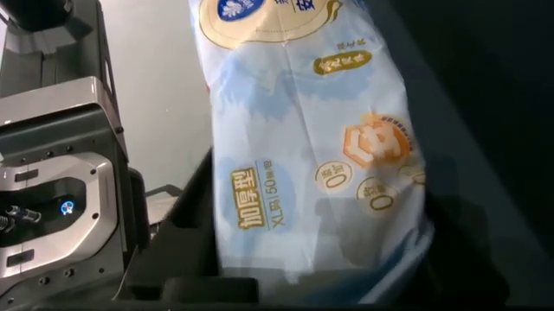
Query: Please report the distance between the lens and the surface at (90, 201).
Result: 29.5 cm
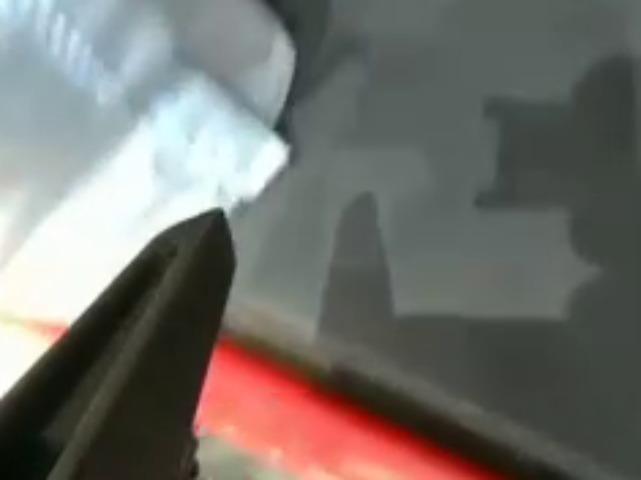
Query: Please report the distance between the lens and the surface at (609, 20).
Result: 20.4 cm
